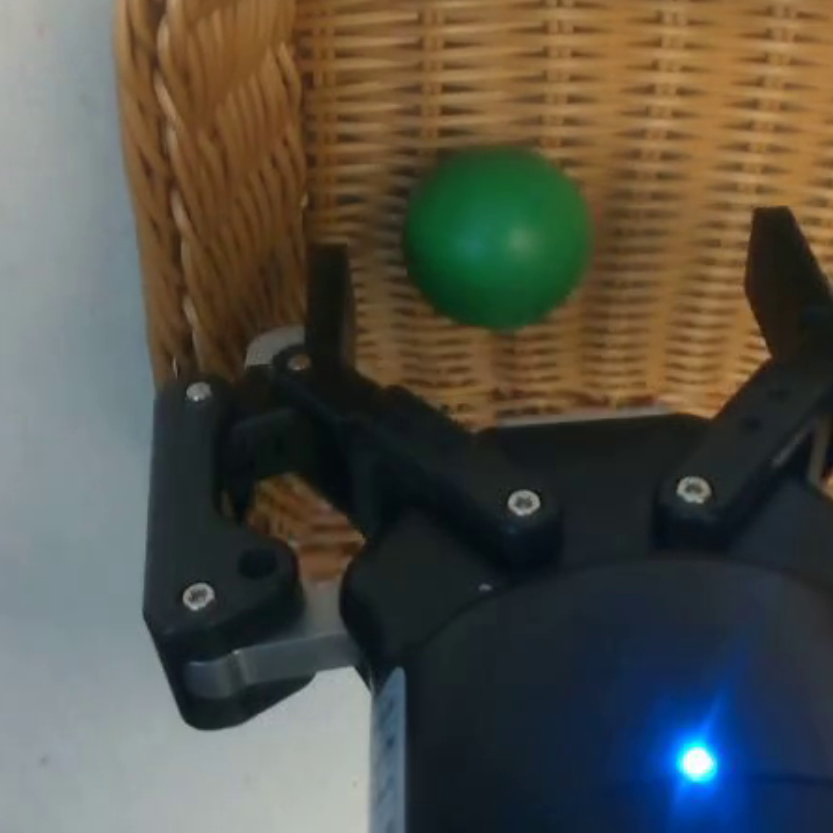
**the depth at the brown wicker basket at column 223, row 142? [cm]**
24.1 centimeters.

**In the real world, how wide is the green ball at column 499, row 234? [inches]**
1.8 inches.

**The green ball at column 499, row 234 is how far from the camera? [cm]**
25.9 centimeters.

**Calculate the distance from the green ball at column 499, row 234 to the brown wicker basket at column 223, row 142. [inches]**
2.5 inches.

